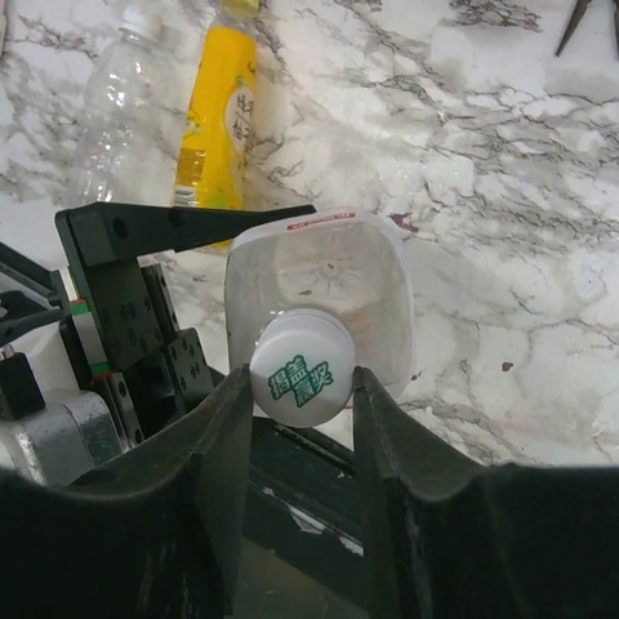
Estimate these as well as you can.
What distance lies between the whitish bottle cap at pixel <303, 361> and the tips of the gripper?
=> 1.0 centimetres
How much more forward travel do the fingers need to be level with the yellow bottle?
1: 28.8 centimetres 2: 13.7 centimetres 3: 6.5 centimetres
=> 1
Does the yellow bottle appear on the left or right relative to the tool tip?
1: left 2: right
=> 1
